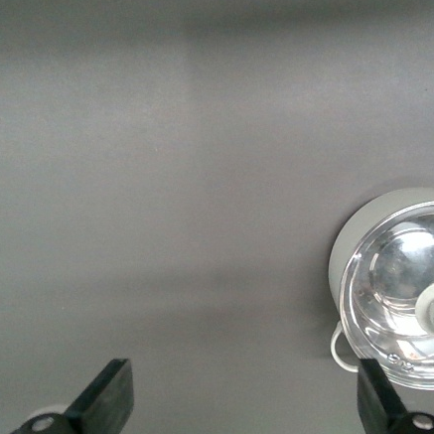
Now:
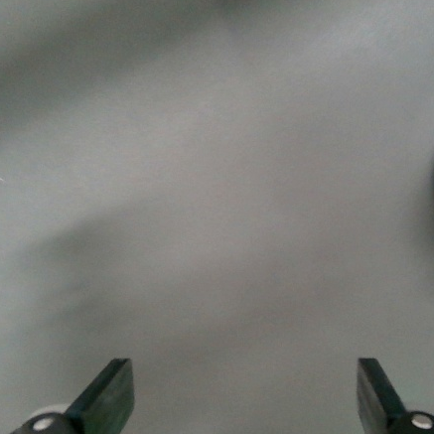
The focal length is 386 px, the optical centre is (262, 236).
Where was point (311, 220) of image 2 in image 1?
[211, 250]
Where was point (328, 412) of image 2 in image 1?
out of view
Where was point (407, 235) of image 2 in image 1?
[293, 290]
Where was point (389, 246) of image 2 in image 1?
[275, 295]
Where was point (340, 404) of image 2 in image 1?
[190, 432]
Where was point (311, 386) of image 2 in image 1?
[167, 408]
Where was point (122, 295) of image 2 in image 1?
[6, 265]
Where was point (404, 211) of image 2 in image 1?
[297, 267]
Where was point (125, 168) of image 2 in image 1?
[50, 143]
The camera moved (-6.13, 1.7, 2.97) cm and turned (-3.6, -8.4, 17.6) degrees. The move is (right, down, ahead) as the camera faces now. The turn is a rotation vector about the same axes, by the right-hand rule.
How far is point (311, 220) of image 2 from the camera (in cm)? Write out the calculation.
In image 1: (211, 250)
Lens distortion: small
With the camera's turn undone = (211, 250) rotated by (3.6, 8.4, -17.6) degrees = (270, 232)
Parallax in x = 270 - 311 = -41 px
Pixels from centre = 270 - 262 = 8 px
Depth = (focal length * move right - pixels from centre * move ahead) / parallax = (386 * (-6.13) - 8 * 2.97) / (-41) = (-2366.18 - 23.76) / (-41) = -2389.94 / (-41) = 58.3 cm
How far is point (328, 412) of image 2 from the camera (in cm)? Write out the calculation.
In image 1: out of view, so can't triangulate
Estimated depth ≈ 69.7 cm
